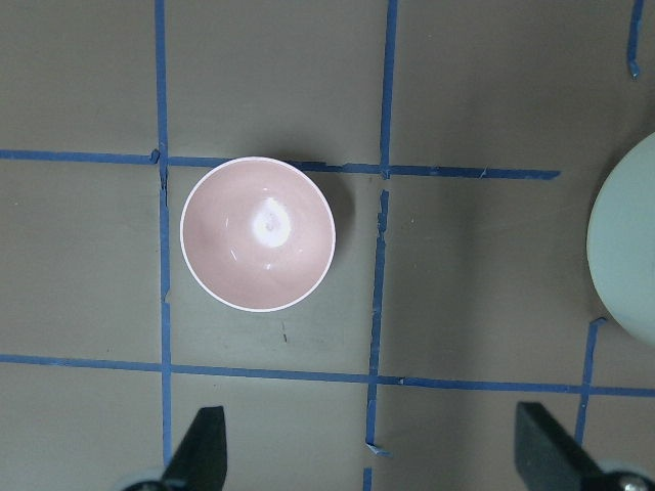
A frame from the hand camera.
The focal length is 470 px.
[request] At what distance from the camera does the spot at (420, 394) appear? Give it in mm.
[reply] 545 millimeters
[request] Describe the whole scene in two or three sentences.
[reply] A pink bowl sits on a flat grey-brown surface marked with a grid of blue tape lines. Part of a pale, round dish or bowl shows at the right edge. Two dark gripper fingers are visible along the bottom of the view.
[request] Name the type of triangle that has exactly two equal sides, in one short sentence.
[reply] It is called an isosceles triangle.
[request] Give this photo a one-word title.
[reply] Bowls
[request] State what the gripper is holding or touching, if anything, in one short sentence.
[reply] The gripper isn't holding or touching anything.
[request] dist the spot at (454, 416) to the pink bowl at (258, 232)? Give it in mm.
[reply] 309 millimeters
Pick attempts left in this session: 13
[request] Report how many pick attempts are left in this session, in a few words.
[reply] 13 attempts
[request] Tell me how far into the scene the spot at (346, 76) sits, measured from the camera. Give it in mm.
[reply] 493 millimeters
